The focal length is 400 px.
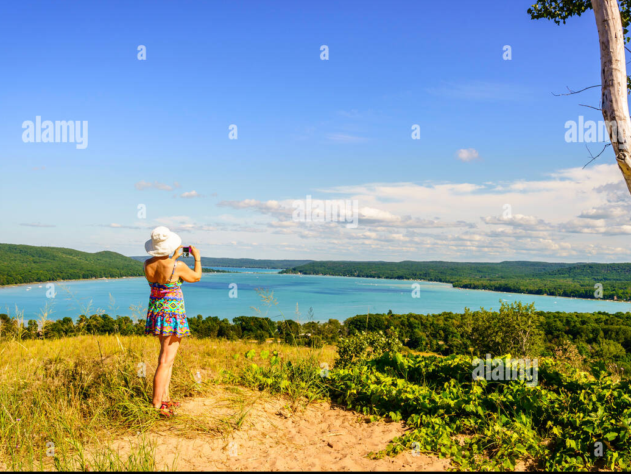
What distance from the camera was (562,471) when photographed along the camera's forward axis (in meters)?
3.49

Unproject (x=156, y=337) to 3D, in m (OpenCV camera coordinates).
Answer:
(-1.92, 1.21, 4.91)

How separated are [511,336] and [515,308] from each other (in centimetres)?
205

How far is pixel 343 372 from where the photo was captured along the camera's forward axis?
641cm

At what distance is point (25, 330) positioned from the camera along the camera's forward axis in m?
7.46

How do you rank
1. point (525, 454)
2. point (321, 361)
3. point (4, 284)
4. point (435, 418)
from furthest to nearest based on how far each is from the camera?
point (4, 284) → point (321, 361) → point (435, 418) → point (525, 454)

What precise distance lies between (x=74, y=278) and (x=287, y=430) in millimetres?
67408

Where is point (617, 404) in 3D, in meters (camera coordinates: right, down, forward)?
(3.30, 1.83, 4.29)

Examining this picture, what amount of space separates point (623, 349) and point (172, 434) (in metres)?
45.7

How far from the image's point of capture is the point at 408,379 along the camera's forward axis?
629cm

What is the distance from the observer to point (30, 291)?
52.8m

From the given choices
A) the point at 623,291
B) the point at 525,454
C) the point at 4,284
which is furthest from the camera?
the point at 623,291

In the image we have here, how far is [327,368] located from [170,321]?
2.88 m

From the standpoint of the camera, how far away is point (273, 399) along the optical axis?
5.38 metres

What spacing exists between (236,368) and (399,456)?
3.36 m

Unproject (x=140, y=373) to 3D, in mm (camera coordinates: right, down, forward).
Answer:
(-2294, 1781, 5317)

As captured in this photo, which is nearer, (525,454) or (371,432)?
(525,454)

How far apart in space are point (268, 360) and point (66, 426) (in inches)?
133

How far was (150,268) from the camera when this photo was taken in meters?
4.81

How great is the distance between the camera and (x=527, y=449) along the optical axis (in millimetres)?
3831

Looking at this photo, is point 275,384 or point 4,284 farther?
point 4,284

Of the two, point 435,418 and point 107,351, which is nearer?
point 435,418

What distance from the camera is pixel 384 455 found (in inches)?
157
